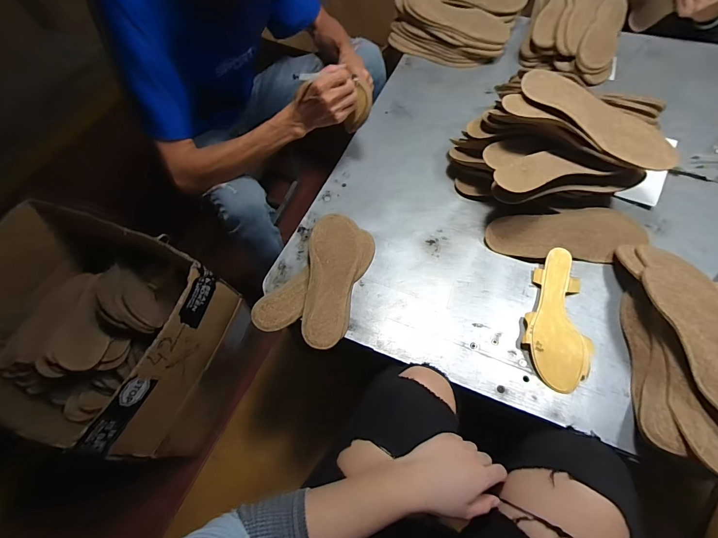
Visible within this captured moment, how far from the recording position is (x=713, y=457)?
37.0cm

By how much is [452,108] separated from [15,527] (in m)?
1.39

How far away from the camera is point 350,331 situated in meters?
0.55

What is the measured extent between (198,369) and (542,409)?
25.22 inches

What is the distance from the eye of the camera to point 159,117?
0.61m

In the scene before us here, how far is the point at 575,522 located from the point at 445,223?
17.97 inches

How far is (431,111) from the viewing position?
2.603ft

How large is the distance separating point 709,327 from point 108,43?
0.93m

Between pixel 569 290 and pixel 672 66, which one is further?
pixel 672 66

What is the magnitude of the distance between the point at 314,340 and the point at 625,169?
57.5 centimetres

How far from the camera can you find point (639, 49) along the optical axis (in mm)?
873

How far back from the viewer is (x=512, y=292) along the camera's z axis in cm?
57.2

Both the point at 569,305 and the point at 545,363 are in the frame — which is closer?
the point at 545,363

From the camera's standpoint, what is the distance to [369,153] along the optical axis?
0.75 m

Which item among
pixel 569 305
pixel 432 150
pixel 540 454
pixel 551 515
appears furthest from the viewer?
pixel 432 150

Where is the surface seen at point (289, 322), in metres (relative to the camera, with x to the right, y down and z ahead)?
(-0.112, 0.086, 0.555)

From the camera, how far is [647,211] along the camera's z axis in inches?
24.93

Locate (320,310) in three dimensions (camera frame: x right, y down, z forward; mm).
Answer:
(-60, 65, 536)

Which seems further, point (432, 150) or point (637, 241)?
point (432, 150)

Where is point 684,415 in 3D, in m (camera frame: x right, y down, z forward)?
(0.387, 0.174, 0.409)

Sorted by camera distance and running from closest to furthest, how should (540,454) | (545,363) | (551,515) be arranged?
1. (551,515)
2. (540,454)
3. (545,363)

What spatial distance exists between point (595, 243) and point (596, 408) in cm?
26.9

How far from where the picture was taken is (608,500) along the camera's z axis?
367 millimetres
